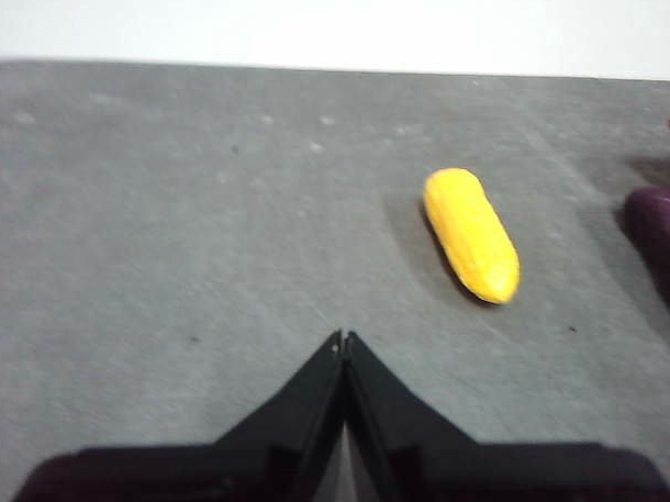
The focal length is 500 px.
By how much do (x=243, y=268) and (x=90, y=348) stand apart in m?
0.098

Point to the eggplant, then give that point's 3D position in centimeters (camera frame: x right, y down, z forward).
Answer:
(663, 234), at (22.6, -1.1, 34.0)

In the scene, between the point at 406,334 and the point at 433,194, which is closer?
the point at 406,334

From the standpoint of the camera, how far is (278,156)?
0.455m

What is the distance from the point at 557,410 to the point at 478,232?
0.376ft

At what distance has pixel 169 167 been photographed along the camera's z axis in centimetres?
42.2

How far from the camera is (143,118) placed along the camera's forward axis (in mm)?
505

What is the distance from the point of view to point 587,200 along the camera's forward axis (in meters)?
0.427

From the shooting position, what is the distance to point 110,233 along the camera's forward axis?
13.42 inches

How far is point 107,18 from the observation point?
0.625 m

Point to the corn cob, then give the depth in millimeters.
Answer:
(472, 234), 313 millimeters

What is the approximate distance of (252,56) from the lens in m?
0.672

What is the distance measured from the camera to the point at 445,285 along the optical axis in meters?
0.321

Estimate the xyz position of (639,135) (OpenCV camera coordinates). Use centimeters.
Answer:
(34.5, -13.1, 56.1)

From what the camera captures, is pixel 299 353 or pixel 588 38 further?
pixel 588 38

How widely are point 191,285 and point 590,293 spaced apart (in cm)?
25.4

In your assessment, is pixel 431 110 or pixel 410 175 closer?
pixel 410 175

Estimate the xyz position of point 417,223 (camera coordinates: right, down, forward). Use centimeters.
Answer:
(6.4, -2.1, 38.0)

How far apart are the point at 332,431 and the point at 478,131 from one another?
492 mm
